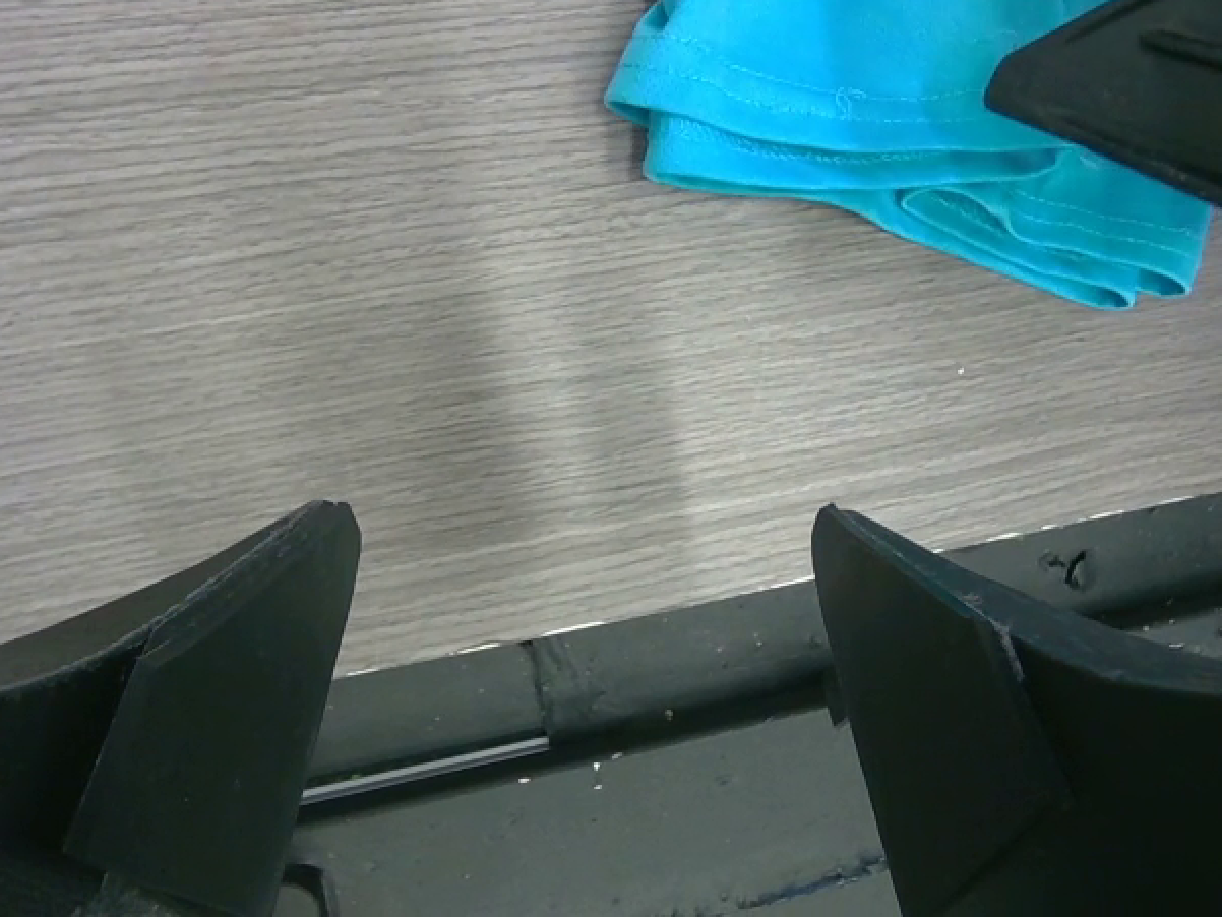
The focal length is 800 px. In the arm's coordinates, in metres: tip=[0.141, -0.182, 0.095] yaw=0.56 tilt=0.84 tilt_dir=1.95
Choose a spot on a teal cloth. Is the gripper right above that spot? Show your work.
Teal cloth: pixel (796, 68)
Going straight down, the gripper lands at: (530, 480)
Offset right in the image ≈ 0.068 m
Offset up in the image ≈ 0.113 m
Image right, in the arm's axes = (cos(yaw), sin(yaw)) = (cos(0.56), sin(0.56)) = (0.847, 0.531)
Image up, in the arm's axes = (-sin(yaw), cos(yaw)) = (-0.531, 0.847)
Move = offset right × image right + offset up × image up = 0.068 × (0.847, 0.531) + 0.113 × (-0.531, 0.847) = (-0.002, 0.132) m
New position = tip + move = (0.141, -0.182) + (-0.002, 0.132) = (0.139, -0.050) m
Length of the move = √((-0.002)² + 0.132²) = 0.132 m
Lined up (within 0.02 m)? 0.132 ≥ 0.02, so no
